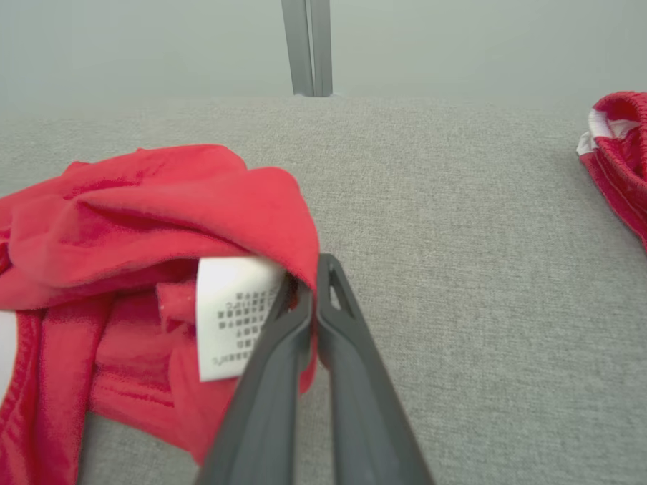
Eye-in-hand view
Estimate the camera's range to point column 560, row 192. Approx. 22.7 centimetres
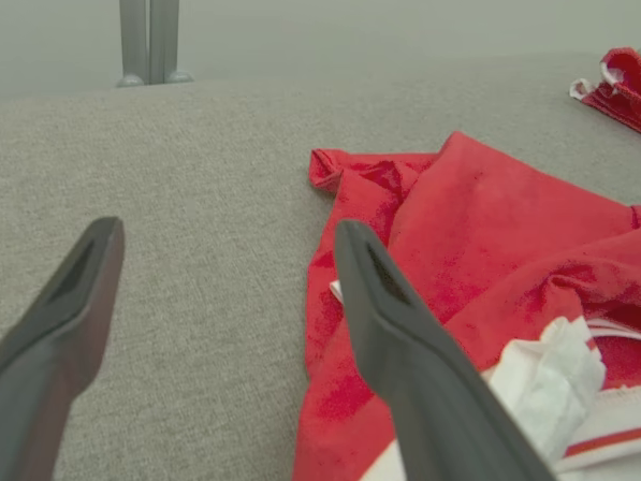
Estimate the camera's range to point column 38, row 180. Approx. 26.4 centimetres
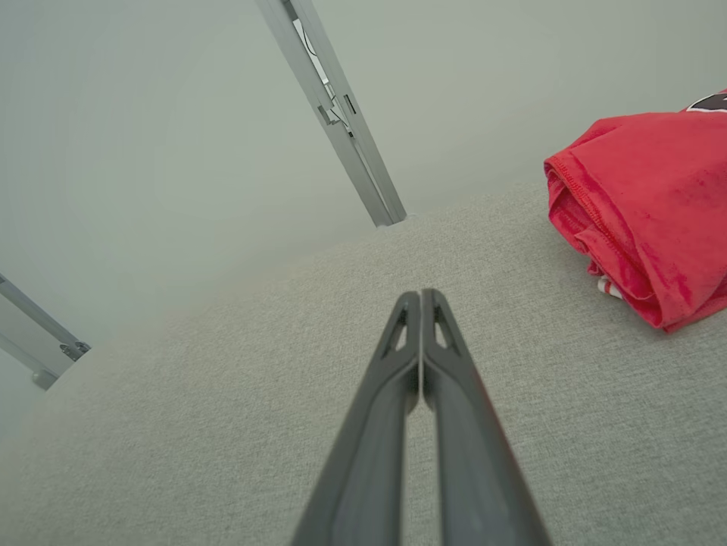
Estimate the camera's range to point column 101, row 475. Approx. 34.9 centimetres
